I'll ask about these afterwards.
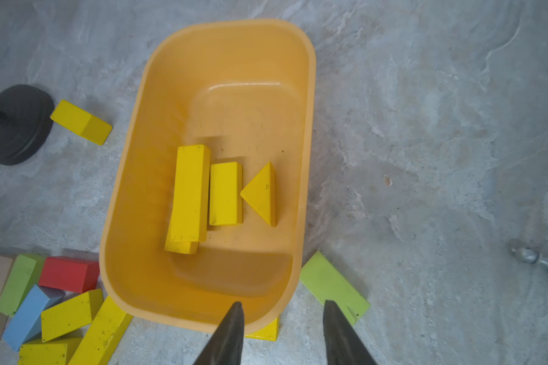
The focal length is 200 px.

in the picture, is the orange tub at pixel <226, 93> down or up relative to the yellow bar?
up
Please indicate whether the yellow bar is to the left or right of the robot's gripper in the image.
left
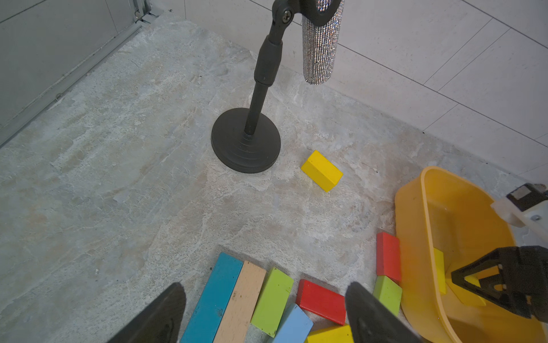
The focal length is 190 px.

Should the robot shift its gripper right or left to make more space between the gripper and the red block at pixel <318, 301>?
left
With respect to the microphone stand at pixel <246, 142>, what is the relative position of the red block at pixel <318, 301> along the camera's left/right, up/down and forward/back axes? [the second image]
9.1 cm right, then 18.4 cm down, then 6.2 cm back
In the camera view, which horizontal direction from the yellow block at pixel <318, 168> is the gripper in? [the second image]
left
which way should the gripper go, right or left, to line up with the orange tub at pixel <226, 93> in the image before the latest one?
left
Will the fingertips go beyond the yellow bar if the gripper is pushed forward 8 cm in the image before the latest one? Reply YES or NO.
NO
